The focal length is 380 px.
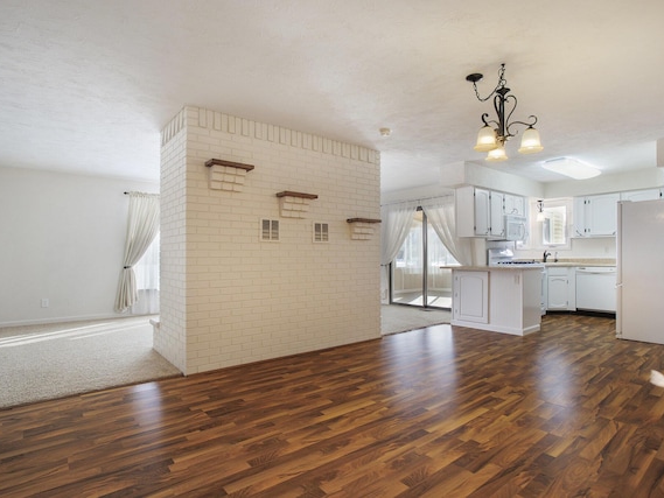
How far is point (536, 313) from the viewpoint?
566cm

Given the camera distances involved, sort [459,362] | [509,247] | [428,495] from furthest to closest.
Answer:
[509,247] → [459,362] → [428,495]

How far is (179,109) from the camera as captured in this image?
3809mm

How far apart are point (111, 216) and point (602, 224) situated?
8.97 metres

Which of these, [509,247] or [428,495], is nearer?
[428,495]

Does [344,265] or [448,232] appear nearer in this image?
[344,265]

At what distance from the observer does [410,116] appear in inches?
157

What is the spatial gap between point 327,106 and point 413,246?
16.3ft

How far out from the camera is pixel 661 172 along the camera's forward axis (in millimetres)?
6298

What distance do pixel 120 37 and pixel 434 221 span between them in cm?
607

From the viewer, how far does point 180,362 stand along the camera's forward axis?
3.85 meters

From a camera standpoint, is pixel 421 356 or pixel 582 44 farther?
pixel 421 356

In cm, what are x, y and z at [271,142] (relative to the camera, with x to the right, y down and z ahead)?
(-69, -121, 433)

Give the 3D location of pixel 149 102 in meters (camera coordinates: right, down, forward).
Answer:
(-1.72, -1.39, 3.62)

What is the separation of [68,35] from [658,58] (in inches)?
165

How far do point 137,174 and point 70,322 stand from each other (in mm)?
2733

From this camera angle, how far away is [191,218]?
12.4 ft

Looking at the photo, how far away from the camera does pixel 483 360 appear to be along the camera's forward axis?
4069 millimetres

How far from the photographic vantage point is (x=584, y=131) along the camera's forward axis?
173 inches

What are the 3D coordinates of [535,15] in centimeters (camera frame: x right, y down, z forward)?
(124, -142, 229)

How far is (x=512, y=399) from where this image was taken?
2.99 m

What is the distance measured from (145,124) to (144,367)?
260 centimetres

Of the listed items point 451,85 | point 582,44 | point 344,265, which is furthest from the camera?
point 344,265
